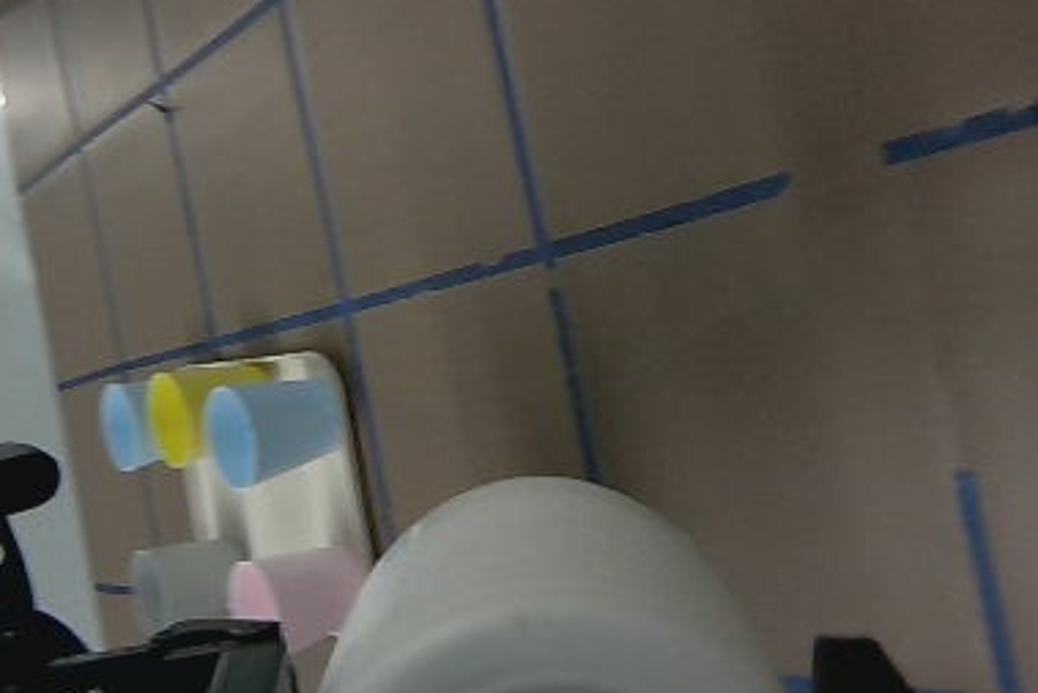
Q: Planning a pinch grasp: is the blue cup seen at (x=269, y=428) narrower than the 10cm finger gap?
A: Yes.
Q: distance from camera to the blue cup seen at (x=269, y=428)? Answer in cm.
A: Around 90.5cm.
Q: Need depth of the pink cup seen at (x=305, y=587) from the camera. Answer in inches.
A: Around 36.2in.
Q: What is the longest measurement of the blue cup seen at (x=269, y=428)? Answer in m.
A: Around 0.099m.
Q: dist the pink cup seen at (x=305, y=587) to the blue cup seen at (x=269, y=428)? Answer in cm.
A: Around 12.0cm.
